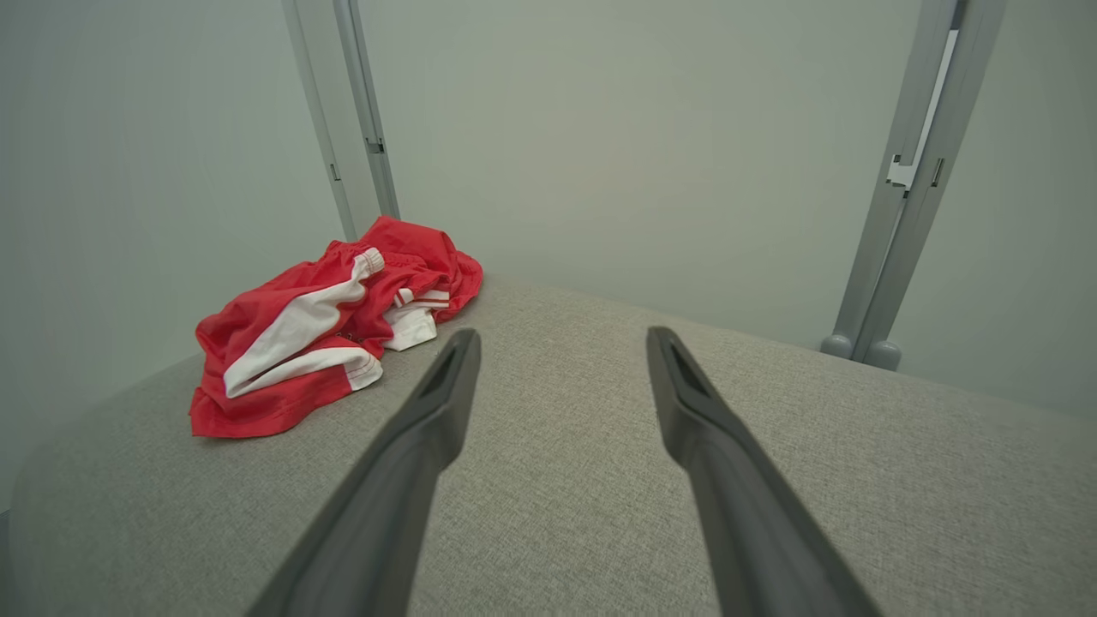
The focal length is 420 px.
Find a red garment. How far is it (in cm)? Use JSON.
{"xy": [291, 341], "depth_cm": 30.8}
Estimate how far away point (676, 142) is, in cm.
59.5
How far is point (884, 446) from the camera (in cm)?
25.5
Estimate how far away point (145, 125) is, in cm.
56.2
